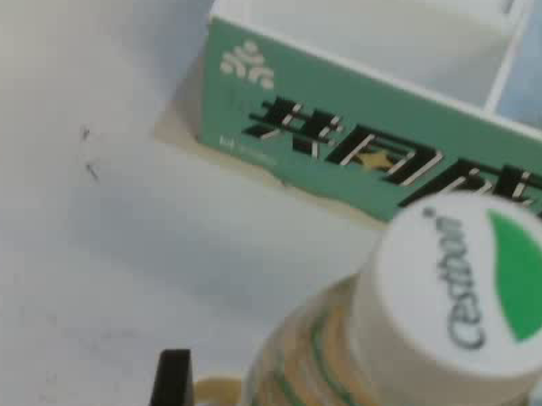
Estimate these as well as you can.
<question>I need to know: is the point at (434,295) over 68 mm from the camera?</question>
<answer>yes</answer>
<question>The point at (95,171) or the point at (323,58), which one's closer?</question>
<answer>The closer one is the point at (323,58).</answer>
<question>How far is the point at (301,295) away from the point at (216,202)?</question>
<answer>It's about 55 mm.</answer>
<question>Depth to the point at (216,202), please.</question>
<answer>I'd estimate 351 mm.</answer>
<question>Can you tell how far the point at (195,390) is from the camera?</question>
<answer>Looks like 293 mm.</answer>
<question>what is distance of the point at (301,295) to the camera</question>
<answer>332 mm or so.</answer>
